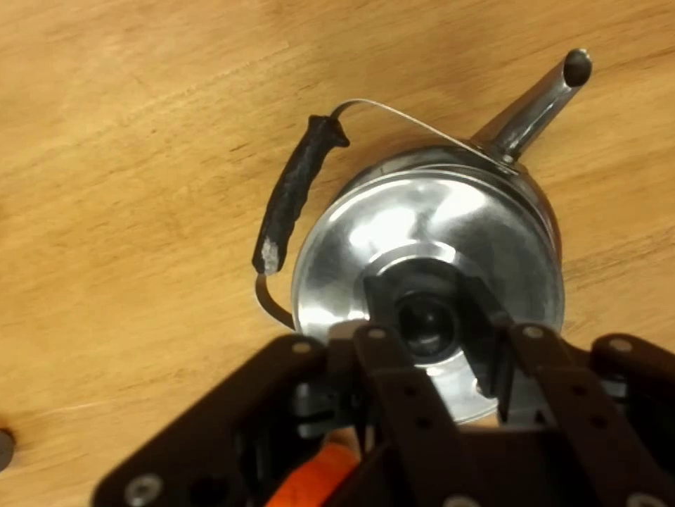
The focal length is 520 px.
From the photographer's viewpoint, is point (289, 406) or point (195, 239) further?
point (195, 239)

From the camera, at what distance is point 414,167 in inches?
7.07

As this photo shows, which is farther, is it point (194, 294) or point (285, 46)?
point (194, 294)

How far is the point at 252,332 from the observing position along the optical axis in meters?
0.315

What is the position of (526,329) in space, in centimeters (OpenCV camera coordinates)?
(4.8, 1.9, 13.1)

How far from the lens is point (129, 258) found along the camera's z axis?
1.007ft

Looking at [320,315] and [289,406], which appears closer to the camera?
[289,406]

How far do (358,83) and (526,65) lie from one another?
3.36 inches

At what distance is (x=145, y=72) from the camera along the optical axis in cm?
27.6

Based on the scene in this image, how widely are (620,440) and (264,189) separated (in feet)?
0.766

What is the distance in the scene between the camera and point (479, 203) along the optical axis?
0.173 metres

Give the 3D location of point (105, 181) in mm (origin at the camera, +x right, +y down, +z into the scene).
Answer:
(-132, -41, 295)

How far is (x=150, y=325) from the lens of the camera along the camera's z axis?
31.9cm

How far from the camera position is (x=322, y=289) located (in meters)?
0.186

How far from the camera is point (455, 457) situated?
0.253 ft

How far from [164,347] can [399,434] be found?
0.267 m

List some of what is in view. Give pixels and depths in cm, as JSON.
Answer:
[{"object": "spout", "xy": [537, 109], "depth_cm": 17.5}]

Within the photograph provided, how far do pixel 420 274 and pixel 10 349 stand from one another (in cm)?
29.0
